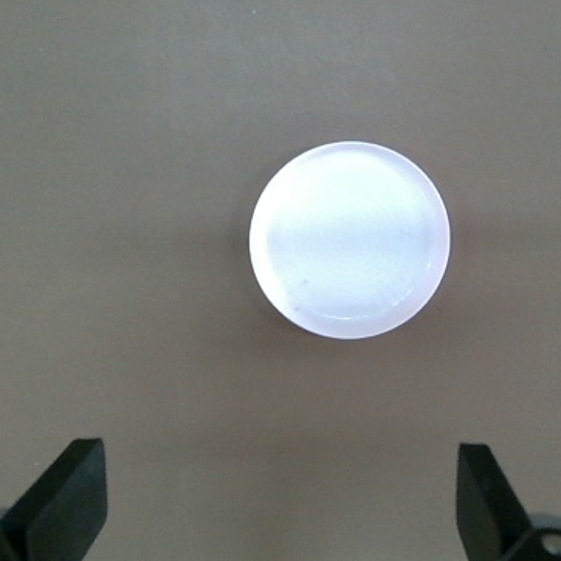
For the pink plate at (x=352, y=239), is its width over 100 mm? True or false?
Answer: True.
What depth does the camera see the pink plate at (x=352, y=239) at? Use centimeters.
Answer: 56.8 cm.
